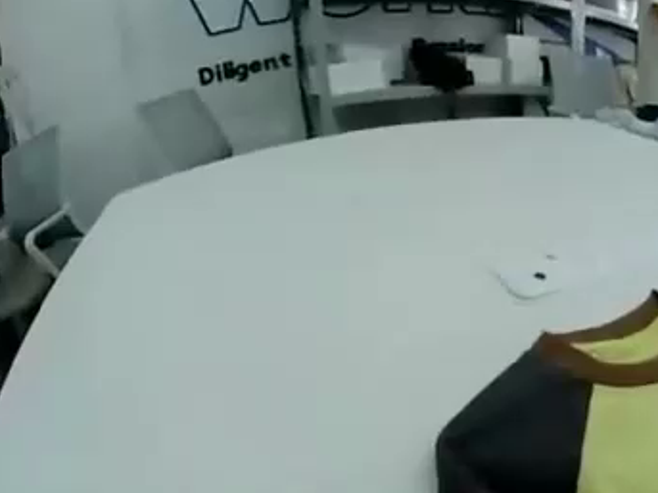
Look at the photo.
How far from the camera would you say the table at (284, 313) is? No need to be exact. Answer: 30 cm.
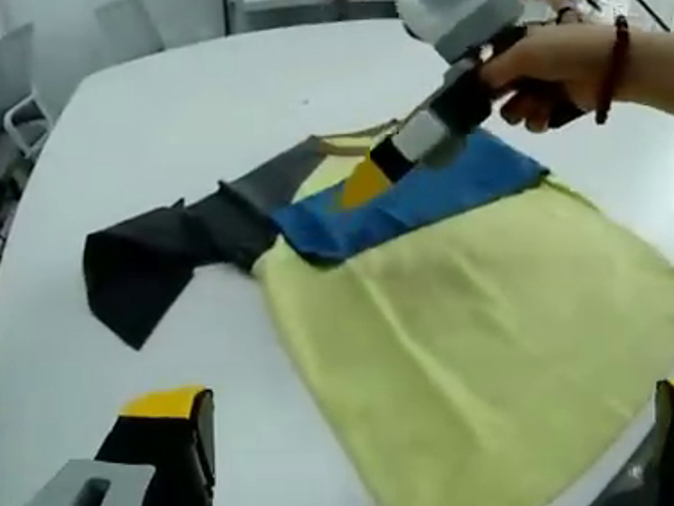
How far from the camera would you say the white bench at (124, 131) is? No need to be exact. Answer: 52 cm.
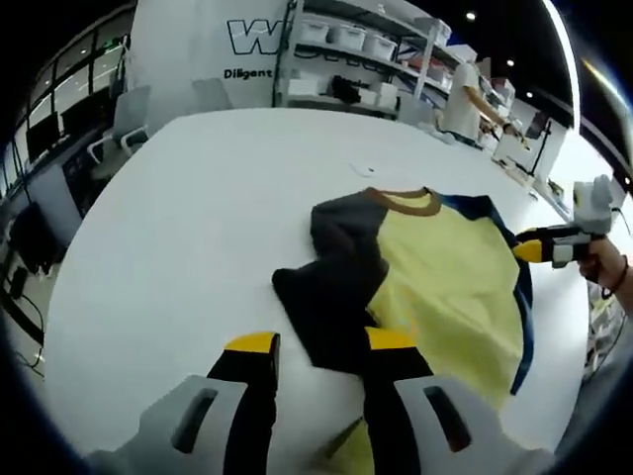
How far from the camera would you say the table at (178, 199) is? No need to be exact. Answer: 22 cm.
